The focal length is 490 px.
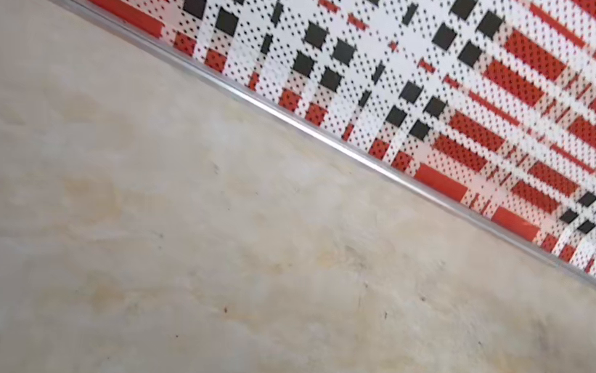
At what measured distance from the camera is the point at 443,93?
1.720 feet

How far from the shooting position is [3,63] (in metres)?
0.449

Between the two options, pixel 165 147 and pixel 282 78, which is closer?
pixel 165 147

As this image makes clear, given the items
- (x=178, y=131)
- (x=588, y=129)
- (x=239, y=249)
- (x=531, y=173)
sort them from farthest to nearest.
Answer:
(x=531, y=173)
(x=588, y=129)
(x=178, y=131)
(x=239, y=249)

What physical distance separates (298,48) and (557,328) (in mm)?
393

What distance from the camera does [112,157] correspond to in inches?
16.64

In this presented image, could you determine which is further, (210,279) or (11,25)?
(11,25)

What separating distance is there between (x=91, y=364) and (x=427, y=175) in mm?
407

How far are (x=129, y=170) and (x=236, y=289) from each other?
0.393 ft

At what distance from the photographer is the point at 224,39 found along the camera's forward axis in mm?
556

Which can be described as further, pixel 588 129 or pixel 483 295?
pixel 588 129

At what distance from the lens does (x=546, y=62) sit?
46.9cm

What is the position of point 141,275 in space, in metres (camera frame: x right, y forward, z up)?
(-0.099, 0.362, -0.059)

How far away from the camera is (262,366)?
0.341 m

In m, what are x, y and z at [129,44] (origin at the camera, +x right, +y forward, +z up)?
(-0.140, 0.515, 0.114)

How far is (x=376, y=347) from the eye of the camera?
1.249ft

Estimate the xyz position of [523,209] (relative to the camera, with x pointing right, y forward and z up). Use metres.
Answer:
(0.289, 0.583, -0.025)

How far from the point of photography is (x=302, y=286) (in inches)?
15.70

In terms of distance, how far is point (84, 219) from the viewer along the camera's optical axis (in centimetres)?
37.8

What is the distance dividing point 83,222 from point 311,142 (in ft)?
0.736

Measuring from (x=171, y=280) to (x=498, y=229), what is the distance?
40.9 cm

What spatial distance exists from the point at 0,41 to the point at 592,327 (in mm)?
607

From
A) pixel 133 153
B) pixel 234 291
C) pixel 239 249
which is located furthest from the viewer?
pixel 133 153
